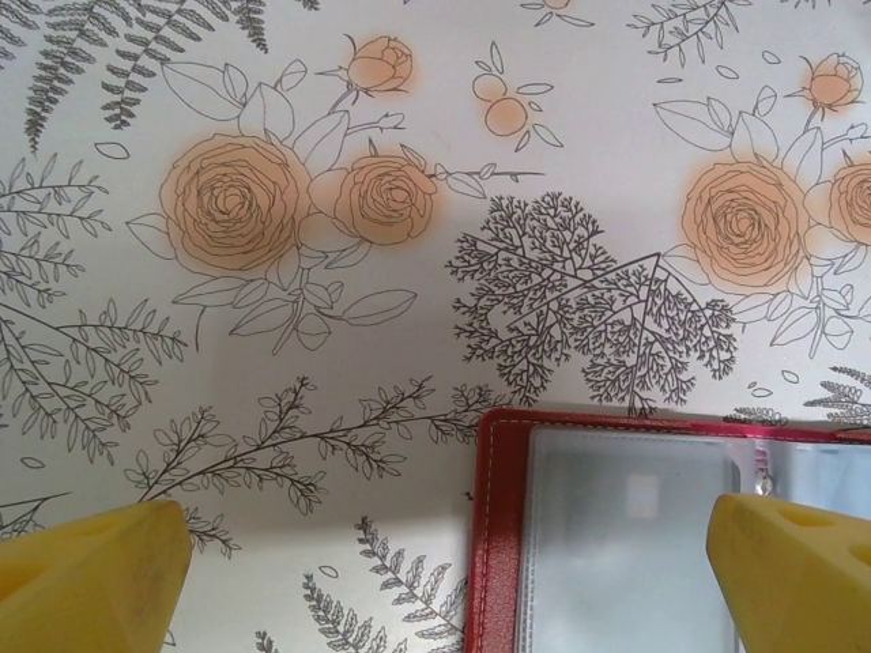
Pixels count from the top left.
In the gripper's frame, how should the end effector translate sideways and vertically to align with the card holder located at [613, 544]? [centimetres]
right 4 cm, down 4 cm
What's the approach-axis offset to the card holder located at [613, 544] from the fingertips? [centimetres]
about 3 cm
